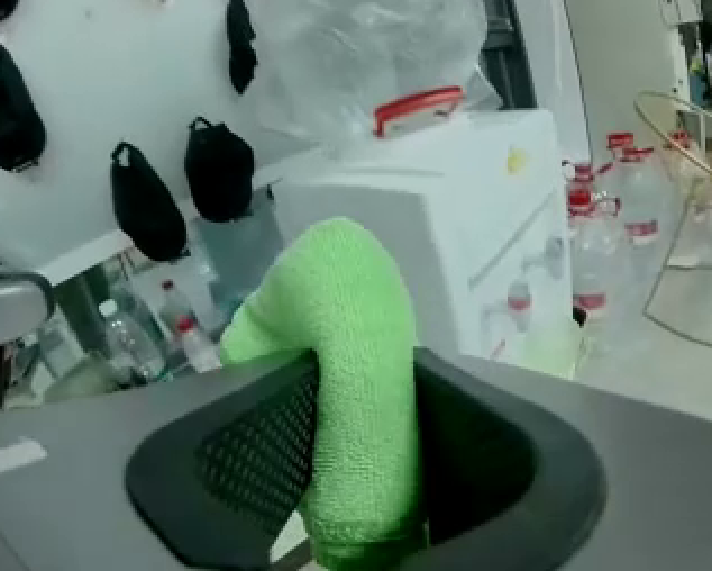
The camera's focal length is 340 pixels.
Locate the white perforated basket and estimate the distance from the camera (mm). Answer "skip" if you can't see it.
skip
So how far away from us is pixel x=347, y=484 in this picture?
104mm
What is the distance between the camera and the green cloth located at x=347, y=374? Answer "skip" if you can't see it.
99mm
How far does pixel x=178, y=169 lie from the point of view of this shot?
715mm
